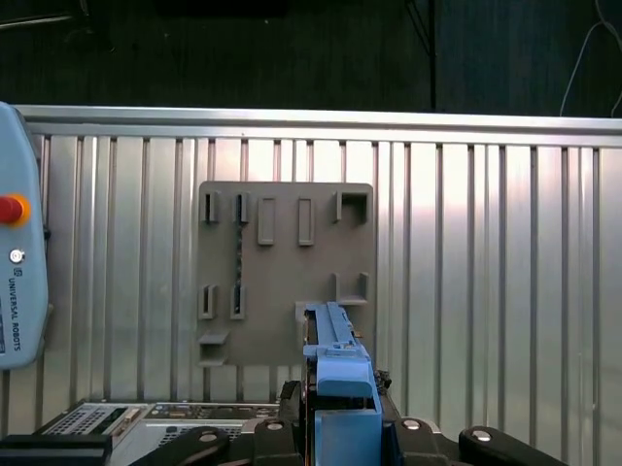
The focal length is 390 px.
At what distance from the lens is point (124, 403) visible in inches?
17.41

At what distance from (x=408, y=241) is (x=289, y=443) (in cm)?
39.4

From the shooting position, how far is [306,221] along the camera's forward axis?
1.474 ft

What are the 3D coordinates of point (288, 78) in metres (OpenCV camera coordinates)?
(-0.078, -0.538, 1.293)

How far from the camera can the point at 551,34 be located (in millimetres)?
1341

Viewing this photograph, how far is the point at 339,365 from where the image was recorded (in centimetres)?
12.9

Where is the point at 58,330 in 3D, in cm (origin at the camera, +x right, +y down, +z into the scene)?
(-30.1, 11.1, 45.4)

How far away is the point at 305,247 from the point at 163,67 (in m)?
1.129

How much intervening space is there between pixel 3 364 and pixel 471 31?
1.542 m

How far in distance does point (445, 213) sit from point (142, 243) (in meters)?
0.369

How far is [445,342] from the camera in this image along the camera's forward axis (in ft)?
1.529

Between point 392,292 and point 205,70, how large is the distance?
1.130 meters

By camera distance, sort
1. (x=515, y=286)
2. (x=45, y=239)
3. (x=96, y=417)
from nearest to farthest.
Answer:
(x=96, y=417) → (x=45, y=239) → (x=515, y=286)

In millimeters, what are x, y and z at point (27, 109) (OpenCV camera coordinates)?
(-341, -154, 457)

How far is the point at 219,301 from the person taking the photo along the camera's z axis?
0.451m

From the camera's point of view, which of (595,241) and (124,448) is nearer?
(124,448)

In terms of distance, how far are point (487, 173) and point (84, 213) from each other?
0.493 metres

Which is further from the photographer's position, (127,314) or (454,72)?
(454,72)

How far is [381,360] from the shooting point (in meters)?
0.463

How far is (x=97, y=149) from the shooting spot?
18.12 inches

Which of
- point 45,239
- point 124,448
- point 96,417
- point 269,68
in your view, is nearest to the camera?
point 124,448

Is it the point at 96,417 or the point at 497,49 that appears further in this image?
the point at 497,49

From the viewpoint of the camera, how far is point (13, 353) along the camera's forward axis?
415mm
